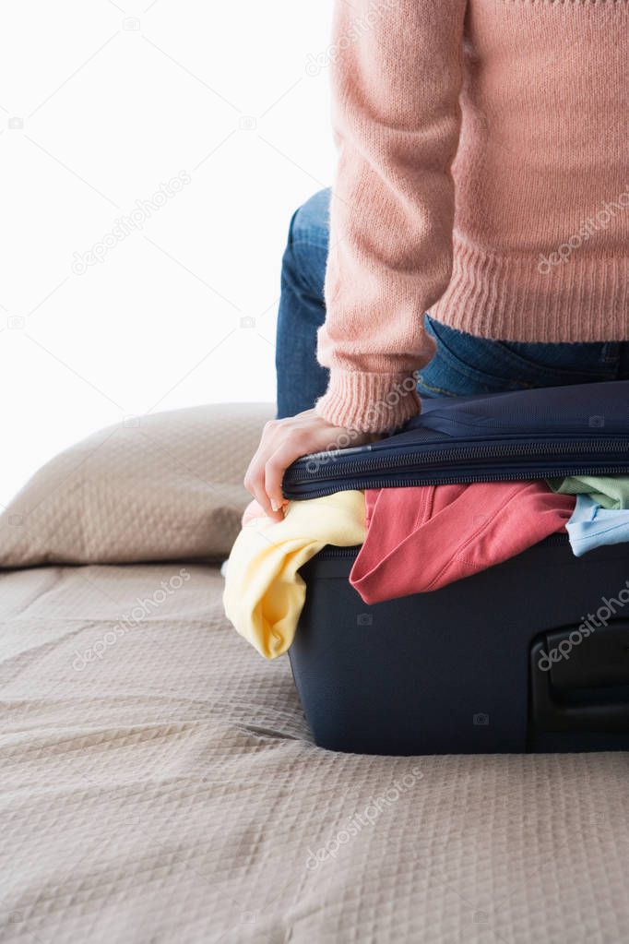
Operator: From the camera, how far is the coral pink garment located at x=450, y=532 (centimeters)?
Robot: 117.4 centimeters
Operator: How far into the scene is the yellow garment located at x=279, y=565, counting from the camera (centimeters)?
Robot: 120.1 centimeters
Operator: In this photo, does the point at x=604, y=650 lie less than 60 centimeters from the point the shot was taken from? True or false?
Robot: False
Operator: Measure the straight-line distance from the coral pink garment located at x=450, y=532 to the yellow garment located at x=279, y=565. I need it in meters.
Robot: 0.148 meters
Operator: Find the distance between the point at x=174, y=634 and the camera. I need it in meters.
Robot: 1.575 meters
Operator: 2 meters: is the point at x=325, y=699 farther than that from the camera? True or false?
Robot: False
